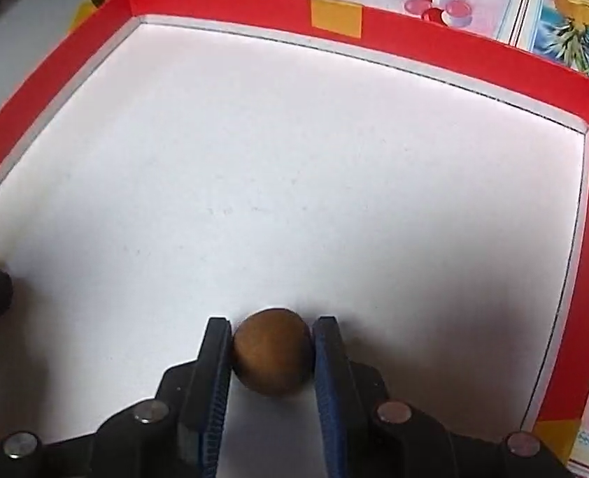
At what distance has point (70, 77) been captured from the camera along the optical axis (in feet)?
0.654

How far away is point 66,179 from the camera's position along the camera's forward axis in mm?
175

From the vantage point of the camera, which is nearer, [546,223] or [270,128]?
[546,223]

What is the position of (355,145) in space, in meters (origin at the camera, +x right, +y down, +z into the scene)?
(0.023, -0.035, 0.159)

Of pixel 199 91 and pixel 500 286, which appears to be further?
pixel 199 91

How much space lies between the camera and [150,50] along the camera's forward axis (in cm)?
20.9

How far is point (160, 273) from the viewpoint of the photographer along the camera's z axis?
14.6cm

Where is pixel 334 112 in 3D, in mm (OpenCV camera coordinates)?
(16, -51, 167)

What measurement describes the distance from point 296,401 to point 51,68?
199 millimetres

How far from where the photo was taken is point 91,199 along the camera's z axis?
0.547 ft

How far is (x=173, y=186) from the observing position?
0.163 metres

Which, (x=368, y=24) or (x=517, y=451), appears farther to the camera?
(x=368, y=24)

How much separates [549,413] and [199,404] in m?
0.093

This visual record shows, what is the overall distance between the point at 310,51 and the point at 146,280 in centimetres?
12.5

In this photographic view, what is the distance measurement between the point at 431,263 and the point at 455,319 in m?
0.020

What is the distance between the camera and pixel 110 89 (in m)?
0.200

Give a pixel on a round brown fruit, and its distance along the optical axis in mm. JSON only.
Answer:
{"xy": [274, 355], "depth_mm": 111}

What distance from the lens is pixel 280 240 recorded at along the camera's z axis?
14.5cm
